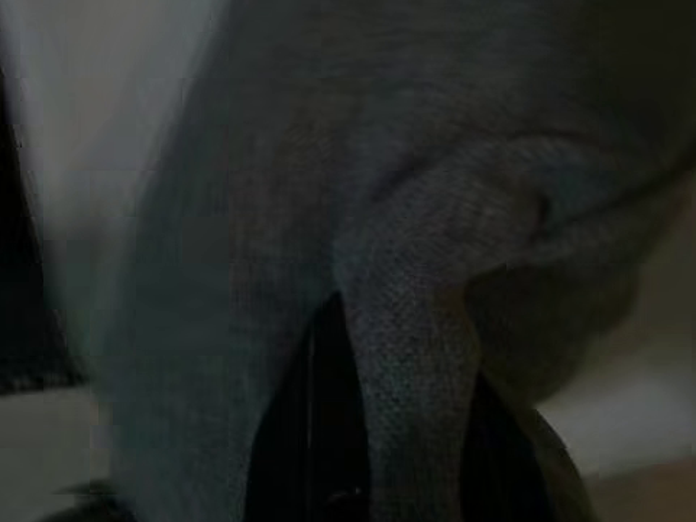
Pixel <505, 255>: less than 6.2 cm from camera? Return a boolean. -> False
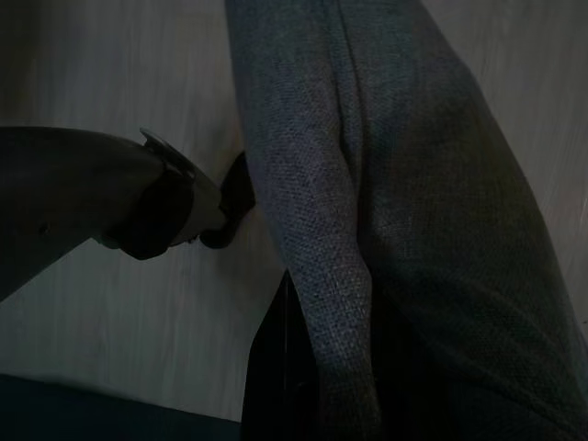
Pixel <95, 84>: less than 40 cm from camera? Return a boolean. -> False
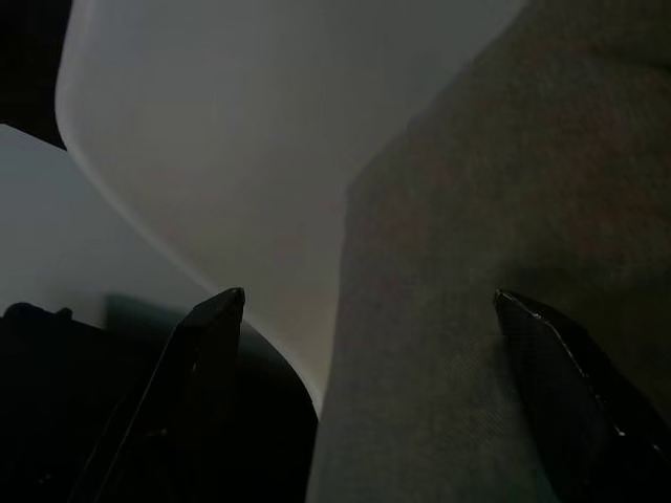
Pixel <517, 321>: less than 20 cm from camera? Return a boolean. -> True
